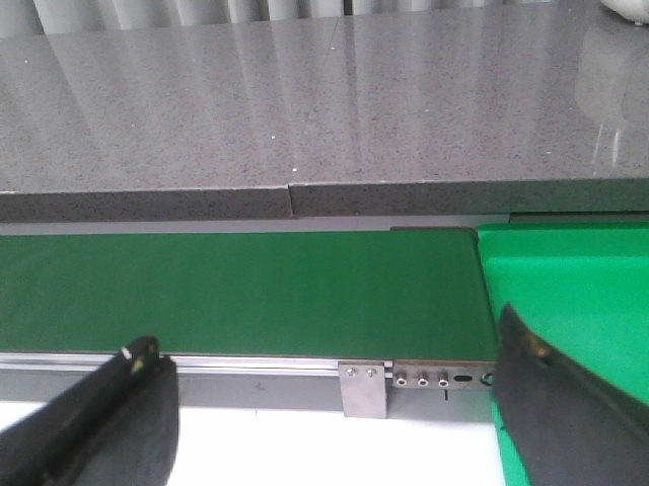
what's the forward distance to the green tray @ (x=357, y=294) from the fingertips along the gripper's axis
Looks like 0.269 meters.
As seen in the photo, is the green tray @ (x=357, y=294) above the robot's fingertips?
Yes.
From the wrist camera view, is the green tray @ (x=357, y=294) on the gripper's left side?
no
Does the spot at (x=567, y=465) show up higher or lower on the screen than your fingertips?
In the photo, the spot at (x=567, y=465) appears lower than the fingertips.
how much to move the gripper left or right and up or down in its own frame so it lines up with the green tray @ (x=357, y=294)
The gripper should go 0.025 meters right and 0.122 meters down.
